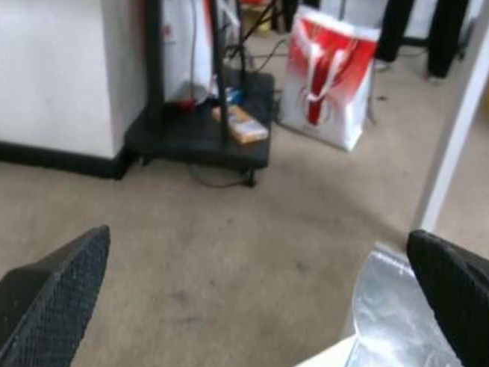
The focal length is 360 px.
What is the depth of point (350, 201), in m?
1.042
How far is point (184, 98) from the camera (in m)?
1.145
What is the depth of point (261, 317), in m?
0.708
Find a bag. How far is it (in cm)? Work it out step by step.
Location: (328, 79)
Edges: (286, 72), (369, 85)
Size in pixels = √((369 - 286)² + (85 - 72)²) = 84 px
Actual size ≈ 28.4 cm
Distance from the camera = focal length · actual size / size in pixels = 360 · 28.4 / 84 = 121.7 cm
